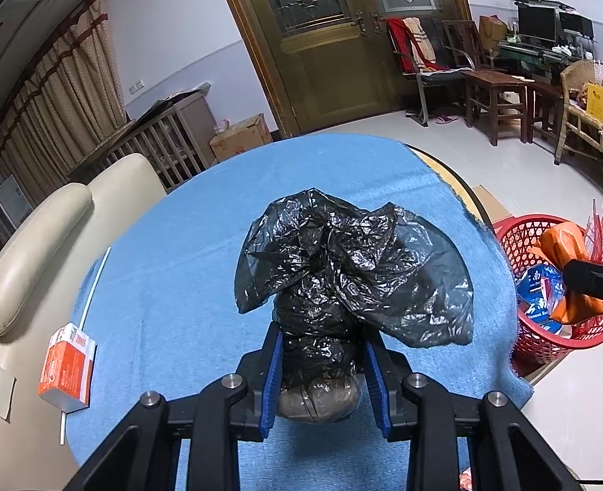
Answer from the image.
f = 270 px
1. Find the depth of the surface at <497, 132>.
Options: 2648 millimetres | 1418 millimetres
1418 millimetres
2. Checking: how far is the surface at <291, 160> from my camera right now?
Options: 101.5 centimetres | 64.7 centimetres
64.7 centimetres
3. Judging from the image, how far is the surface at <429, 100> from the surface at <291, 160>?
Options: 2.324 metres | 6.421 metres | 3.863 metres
2.324 metres
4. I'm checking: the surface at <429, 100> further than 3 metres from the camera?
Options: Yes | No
No
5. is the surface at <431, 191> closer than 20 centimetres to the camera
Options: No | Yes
No
